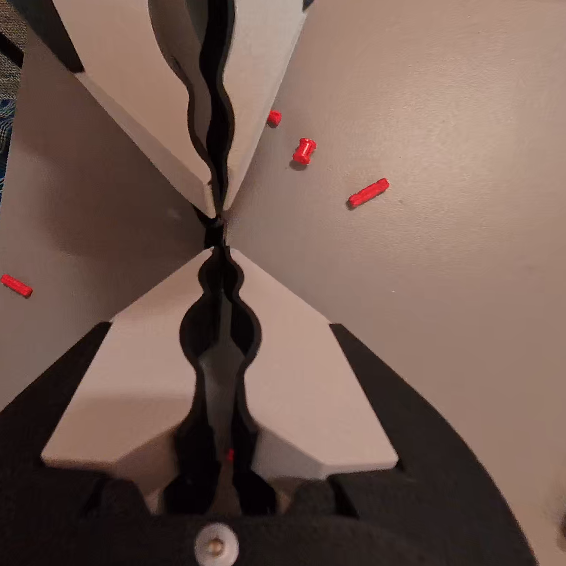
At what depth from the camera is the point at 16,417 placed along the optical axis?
2.46 inches

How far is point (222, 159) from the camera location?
0.371 feet

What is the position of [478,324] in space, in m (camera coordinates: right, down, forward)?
(0.071, 0.016, 0.156)

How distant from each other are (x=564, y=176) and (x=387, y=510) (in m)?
0.15

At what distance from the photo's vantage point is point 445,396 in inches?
6.08

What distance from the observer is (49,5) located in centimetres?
7.0

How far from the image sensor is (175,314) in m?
0.09

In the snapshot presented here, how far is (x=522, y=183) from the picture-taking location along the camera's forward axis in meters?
0.16

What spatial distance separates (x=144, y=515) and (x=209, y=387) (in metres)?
0.10

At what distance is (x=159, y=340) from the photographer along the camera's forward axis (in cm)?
8.5

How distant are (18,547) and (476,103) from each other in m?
0.19

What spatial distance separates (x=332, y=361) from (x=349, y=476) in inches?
1.04

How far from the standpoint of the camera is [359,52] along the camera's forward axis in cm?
16.1

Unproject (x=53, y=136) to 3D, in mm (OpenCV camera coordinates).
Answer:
(-109, -70, 162)

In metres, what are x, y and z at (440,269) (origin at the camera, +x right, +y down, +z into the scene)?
(0.058, -0.005, 0.157)

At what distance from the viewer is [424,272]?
15.7 centimetres

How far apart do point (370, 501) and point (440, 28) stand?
0.17 m
